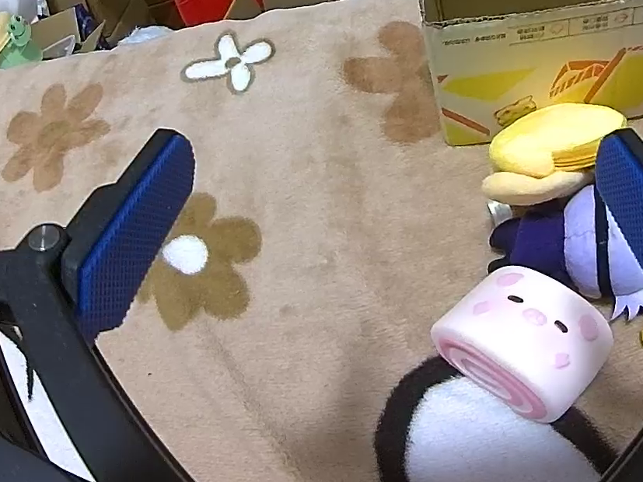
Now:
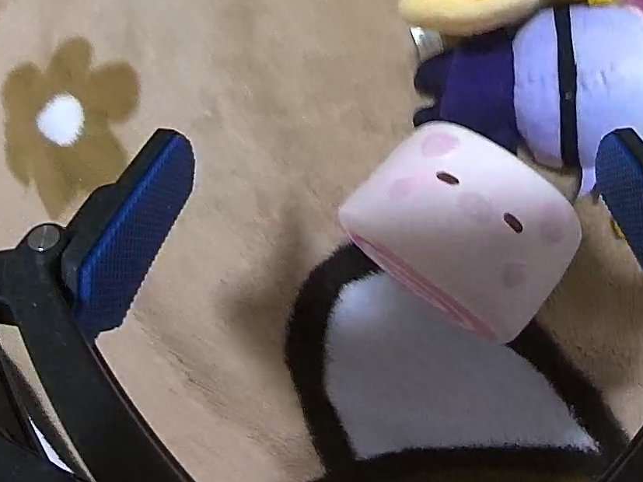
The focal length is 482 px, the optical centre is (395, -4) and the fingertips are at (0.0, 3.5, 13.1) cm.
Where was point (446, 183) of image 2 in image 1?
[514, 302]
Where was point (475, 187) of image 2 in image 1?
[534, 305]
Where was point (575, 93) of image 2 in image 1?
[607, 240]
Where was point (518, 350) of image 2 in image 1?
[565, 434]
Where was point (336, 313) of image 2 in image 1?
[419, 410]
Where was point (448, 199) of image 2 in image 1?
[514, 312]
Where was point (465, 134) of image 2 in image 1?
[528, 272]
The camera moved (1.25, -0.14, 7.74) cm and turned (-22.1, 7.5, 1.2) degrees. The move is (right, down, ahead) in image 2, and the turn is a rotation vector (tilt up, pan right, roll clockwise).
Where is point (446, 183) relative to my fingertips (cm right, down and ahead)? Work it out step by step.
Match in image 1: (514, 302)
Lens distortion: too large to triangulate
Depth by eye ≈ 14.2 cm
Right of the camera ≈ 1.6 cm
Down from the camera ≈ 5.9 cm
From the fingertips = (right, down, depth) - fingertips = (1.6, 5.9, 14.2) - (0.0, 3.5, 13.1) = (1.6, 2.4, 1.1) cm
Would closing now pinch that exact spot? no
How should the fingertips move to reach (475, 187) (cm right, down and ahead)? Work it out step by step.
Match in image 1: (534, 305)
Lens distortion: too large to triangulate
Depth by eye ≈ 14.1 cm
Right of the camera ≈ 2.5 cm
Down from the camera ≈ 6.0 cm
From the fingertips = (right, down, depth) - fingertips = (2.5, 6.0, 14.1) - (0.0, 3.5, 13.1) = (2.5, 2.5, 1.0) cm
Would closing now pinch that exact spot? no
